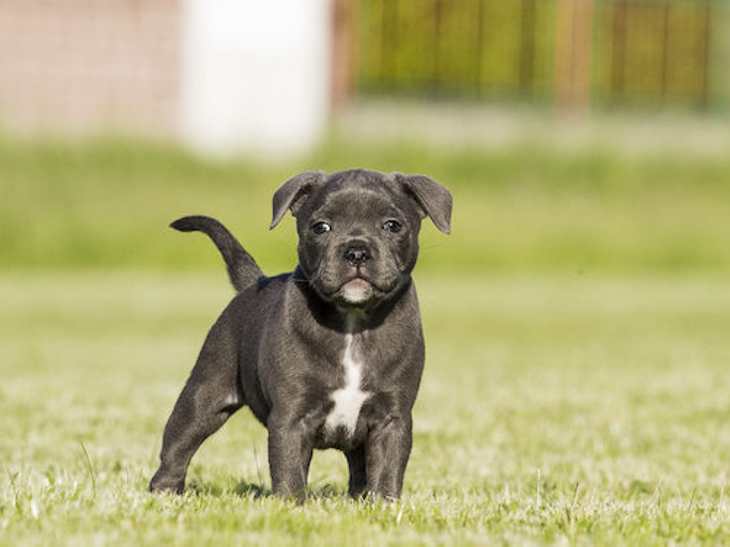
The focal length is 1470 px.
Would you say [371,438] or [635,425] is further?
[635,425]

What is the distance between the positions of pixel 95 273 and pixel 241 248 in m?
15.4

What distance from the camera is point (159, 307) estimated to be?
17061 millimetres

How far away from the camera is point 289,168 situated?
76.5ft

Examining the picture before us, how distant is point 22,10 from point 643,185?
1090 cm

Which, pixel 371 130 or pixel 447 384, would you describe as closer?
pixel 447 384

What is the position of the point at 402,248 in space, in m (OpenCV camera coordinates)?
(0.12, -0.08, 4.91)

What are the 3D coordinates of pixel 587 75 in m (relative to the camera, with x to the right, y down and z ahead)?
(4.06, -3.62, 26.95)

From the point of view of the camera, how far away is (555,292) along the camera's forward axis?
20.0 m

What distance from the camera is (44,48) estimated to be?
2493 cm

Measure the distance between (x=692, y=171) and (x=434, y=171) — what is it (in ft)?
15.2

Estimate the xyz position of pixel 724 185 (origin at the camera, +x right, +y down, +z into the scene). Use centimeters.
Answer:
(605, -147, 2490)

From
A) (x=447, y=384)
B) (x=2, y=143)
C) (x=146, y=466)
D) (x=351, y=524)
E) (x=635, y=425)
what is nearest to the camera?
(x=351, y=524)

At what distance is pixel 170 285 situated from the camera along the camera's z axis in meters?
19.6

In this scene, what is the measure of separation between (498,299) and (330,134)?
266 inches

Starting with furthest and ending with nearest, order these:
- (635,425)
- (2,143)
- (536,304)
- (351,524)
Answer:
(2,143) > (536,304) > (635,425) > (351,524)

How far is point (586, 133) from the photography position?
1001 inches

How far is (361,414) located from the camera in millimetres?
4876

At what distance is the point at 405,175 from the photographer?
5.17m

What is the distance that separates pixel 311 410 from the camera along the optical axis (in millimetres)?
4845

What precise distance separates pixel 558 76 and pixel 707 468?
67.6 feet

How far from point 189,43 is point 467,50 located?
498 centimetres

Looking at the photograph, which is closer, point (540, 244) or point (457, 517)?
point (457, 517)
